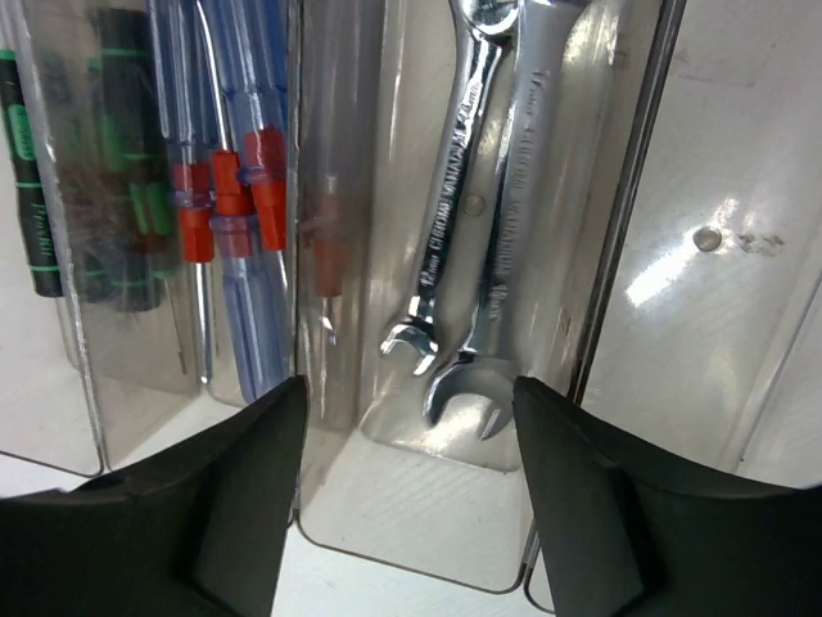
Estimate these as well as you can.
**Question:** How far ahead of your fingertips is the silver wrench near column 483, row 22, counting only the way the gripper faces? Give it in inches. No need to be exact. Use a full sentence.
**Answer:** Ignoring sideways offset, the silver wrench near column 483, row 22 is ahead of the fingertips along the tool axis by 4 inches.

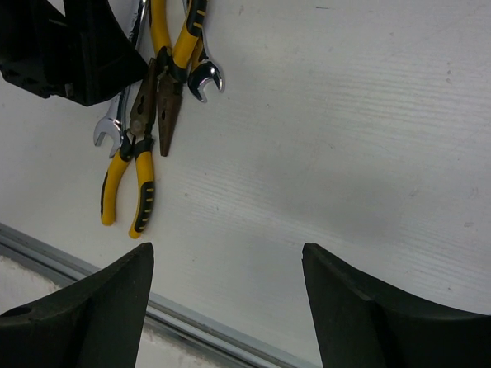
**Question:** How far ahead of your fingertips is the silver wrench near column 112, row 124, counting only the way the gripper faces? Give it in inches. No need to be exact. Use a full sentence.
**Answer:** Ignoring sideways offset, the silver wrench near column 112, row 124 is ahead of the fingertips along the tool axis by 7 inches.

